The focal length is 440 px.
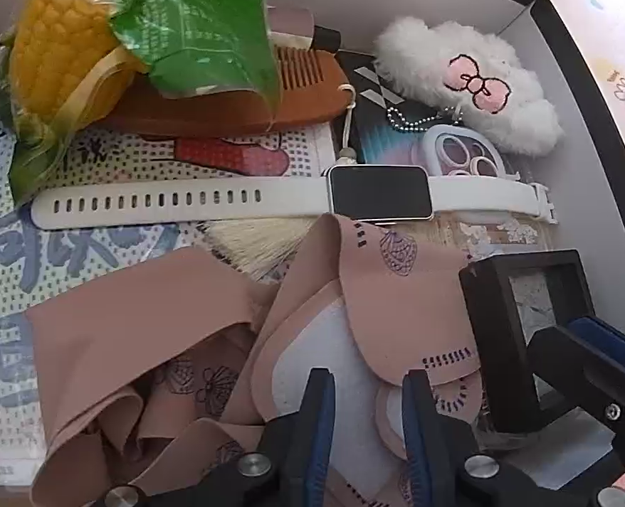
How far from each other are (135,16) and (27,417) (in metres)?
0.130

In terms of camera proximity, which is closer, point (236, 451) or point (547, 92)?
point (236, 451)

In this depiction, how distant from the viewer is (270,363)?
13.6 cm

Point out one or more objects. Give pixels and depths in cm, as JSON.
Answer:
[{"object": "toy corn", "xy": [62, 36], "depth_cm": 10.5}, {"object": "wooden comb", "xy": [240, 100], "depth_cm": 17.0}, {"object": "fluffy white pouch", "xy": [475, 86], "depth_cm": 19.9}, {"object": "white watch", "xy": [376, 193], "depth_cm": 17.2}]

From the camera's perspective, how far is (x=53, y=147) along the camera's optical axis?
12.7 cm

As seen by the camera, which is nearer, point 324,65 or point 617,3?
point 324,65

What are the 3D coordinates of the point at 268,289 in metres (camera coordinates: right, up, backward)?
(-0.015, -0.012, -0.149)

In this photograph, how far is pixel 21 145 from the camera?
0.412ft

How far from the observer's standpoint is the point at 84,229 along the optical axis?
14.4cm

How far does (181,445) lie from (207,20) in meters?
0.125

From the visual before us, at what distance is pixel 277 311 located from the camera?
0.143 metres

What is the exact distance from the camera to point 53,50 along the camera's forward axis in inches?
4.26

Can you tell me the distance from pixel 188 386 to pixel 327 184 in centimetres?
9.2

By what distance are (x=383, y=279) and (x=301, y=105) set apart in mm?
83

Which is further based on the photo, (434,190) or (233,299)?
(434,190)

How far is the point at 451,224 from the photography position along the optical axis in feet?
0.599

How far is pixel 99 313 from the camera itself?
121 mm

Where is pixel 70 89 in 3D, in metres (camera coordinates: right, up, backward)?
(-0.079, 0.052, -0.118)
